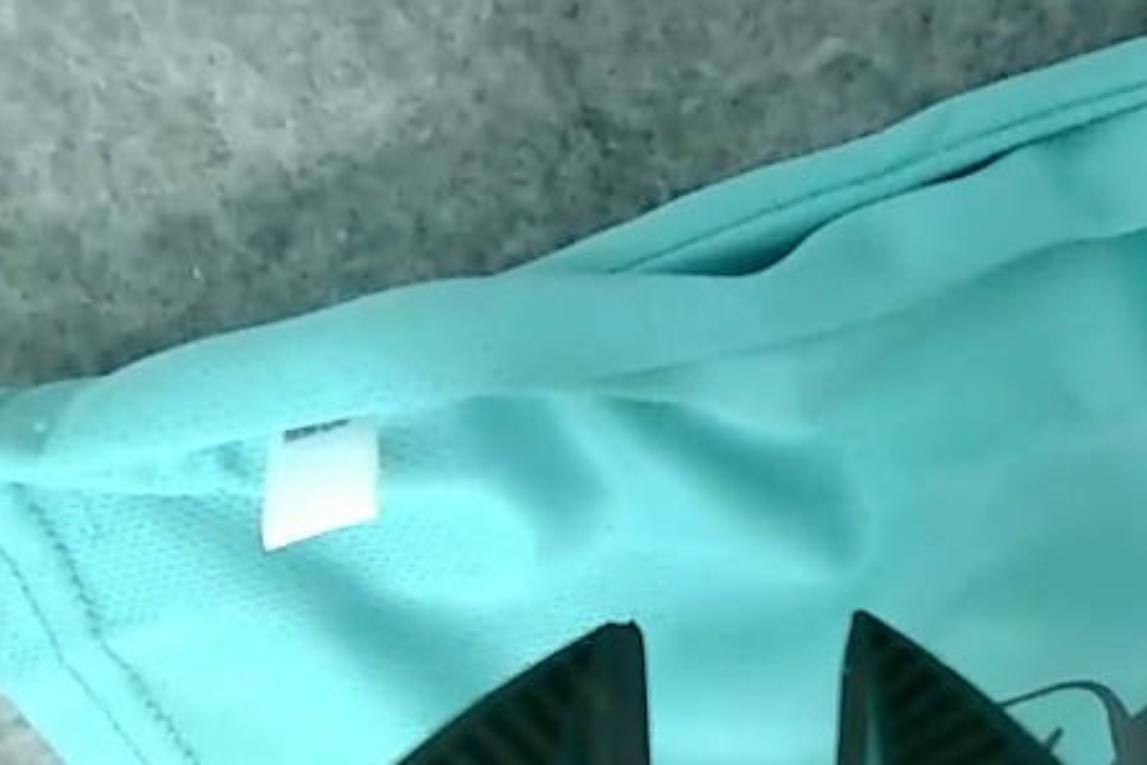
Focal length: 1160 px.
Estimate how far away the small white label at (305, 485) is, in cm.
12.3
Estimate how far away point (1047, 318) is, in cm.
13.6
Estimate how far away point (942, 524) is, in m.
0.148
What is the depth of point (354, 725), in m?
0.164
